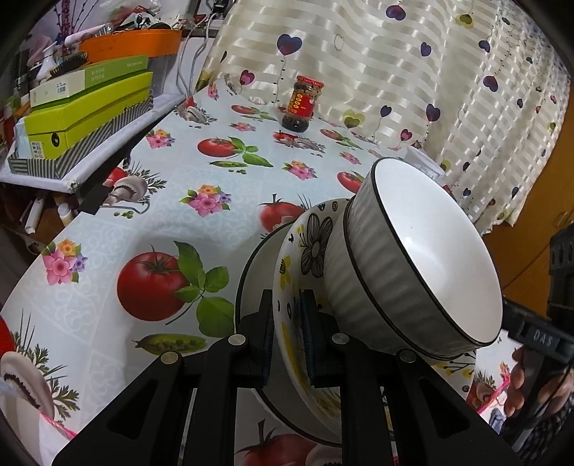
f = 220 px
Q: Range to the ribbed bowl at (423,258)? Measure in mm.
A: 142 mm
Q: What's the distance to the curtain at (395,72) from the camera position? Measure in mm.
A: 447 mm
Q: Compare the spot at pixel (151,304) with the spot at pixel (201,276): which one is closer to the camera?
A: The spot at pixel (151,304)
